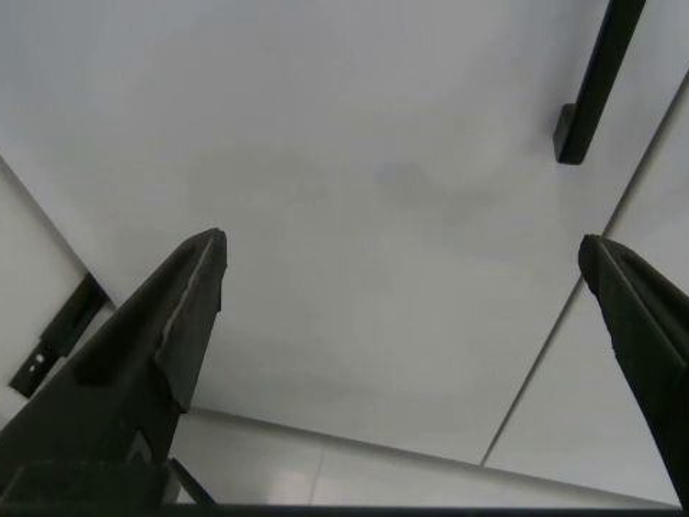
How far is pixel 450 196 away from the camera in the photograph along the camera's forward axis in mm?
252

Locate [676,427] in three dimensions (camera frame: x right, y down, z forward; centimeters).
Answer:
(6.1, 3.1, 8.3)

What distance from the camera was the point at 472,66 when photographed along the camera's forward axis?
7.71 inches

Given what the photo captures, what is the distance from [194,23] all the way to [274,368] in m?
0.335

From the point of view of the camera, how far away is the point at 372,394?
465 mm

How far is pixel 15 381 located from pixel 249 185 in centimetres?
28.5

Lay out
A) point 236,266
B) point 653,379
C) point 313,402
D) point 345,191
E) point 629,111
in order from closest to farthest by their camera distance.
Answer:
point 653,379 → point 629,111 → point 345,191 → point 236,266 → point 313,402

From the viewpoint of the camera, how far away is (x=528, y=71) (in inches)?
7.47

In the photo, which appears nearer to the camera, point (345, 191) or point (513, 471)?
point (345, 191)

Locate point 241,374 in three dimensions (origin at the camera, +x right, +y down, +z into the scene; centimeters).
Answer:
(-11.0, 12.4, 51.0)

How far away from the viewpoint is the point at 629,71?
0.585 ft

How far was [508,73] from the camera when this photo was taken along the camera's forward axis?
0.634 ft

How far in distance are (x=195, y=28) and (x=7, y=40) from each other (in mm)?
115

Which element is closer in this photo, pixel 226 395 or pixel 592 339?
pixel 592 339

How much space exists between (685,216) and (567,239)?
5.5 centimetres

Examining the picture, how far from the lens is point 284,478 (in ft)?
2.029

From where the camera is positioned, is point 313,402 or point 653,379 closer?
point 653,379

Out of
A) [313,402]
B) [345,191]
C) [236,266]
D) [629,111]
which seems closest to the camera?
[629,111]

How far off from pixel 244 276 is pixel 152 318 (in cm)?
28.7

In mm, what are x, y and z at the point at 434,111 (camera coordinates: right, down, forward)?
(42, -69, 217)

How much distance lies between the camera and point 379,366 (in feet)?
1.375

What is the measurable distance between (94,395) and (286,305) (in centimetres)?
31.1

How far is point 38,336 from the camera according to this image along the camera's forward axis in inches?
16.51
